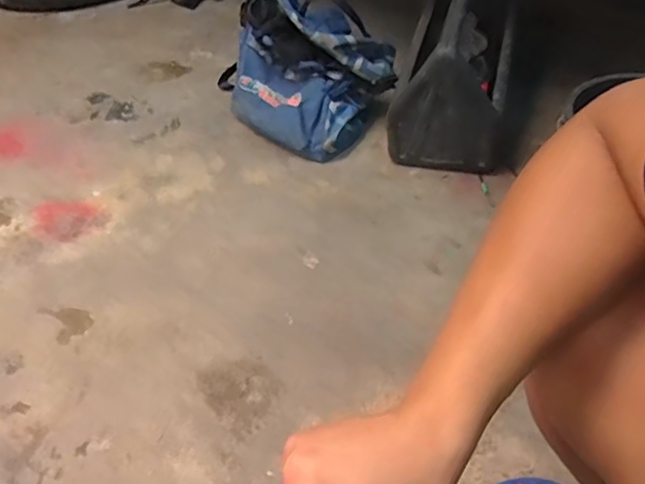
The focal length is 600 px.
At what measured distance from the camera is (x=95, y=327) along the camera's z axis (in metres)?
0.972

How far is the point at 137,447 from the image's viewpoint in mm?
809

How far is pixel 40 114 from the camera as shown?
4.791ft

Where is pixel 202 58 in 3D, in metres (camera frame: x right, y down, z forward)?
(-0.315, -0.482, 1.573)

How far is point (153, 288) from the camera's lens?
1004mm

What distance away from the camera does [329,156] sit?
122.5 centimetres

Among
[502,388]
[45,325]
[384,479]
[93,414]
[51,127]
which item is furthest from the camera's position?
[51,127]

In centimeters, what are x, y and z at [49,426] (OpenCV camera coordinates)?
(-38.6, 26.1, 84.8)

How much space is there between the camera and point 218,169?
124.2cm

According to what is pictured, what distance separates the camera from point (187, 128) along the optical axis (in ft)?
4.523

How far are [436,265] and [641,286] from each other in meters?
0.618

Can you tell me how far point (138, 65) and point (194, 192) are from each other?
0.605 meters

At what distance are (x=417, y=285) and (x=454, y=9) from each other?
50.1 centimetres

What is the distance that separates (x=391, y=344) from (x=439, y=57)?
483mm

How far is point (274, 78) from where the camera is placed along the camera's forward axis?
127.7cm

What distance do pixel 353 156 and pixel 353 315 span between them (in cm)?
46.7

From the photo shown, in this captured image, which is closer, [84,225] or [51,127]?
[84,225]

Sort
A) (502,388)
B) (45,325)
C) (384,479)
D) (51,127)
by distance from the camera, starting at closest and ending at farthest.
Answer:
(384,479) → (502,388) → (45,325) → (51,127)

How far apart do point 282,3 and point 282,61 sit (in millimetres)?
114

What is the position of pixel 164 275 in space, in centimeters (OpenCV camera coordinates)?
(-26.9, 5.7, 101.9)

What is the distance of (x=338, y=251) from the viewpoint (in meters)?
1.055

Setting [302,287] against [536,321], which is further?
[302,287]
